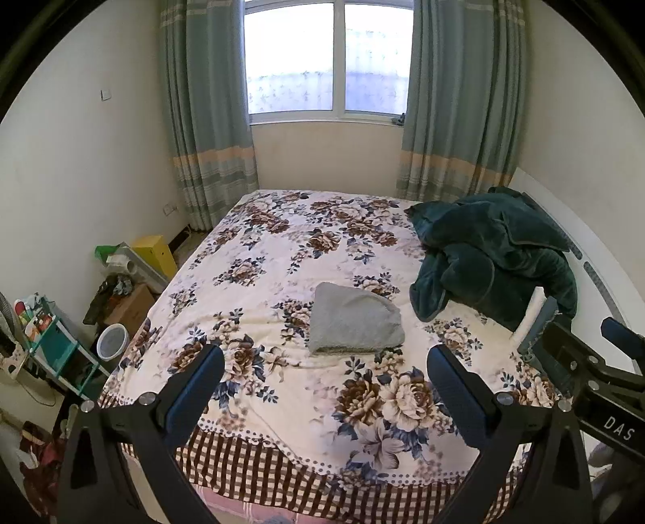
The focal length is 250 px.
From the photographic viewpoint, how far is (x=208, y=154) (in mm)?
1597

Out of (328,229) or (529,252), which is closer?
(529,252)

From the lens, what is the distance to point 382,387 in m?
0.659

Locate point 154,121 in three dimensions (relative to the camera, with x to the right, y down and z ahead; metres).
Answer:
(-1.335, -1.203, 1.302)

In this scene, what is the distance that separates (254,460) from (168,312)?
2.115 ft

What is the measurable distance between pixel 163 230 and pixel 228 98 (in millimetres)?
1163

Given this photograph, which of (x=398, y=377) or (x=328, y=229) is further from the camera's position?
(x=328, y=229)

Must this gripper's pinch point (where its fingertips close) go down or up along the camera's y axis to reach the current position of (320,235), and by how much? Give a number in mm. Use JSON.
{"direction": "up", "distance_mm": 241}

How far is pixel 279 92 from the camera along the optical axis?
58.91 inches

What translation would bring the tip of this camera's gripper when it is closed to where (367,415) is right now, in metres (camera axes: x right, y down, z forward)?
(0.109, 0.338, 0.467)

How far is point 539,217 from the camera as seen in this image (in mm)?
772

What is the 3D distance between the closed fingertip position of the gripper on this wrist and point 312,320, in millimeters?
663

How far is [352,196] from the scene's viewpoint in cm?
157.8

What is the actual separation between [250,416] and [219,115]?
1878 millimetres

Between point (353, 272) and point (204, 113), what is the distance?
5.351ft

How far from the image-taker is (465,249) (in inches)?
33.82

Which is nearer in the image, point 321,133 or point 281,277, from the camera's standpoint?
point 281,277

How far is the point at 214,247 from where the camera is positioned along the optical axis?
1.144 metres

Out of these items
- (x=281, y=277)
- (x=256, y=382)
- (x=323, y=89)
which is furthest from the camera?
(x=323, y=89)

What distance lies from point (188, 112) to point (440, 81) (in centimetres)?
180.8

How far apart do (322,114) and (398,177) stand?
0.732m

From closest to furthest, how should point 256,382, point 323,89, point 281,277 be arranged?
1. point 256,382
2. point 281,277
3. point 323,89

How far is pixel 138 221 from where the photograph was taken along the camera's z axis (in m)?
1.429

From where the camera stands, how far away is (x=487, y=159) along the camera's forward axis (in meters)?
1.333

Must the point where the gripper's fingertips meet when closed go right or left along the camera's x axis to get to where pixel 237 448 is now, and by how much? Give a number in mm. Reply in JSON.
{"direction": "left", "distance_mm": 230}

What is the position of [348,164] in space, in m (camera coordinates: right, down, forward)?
(0.150, -0.811, 1.674)

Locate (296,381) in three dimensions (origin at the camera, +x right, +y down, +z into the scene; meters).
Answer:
(-0.089, 0.297, 0.665)
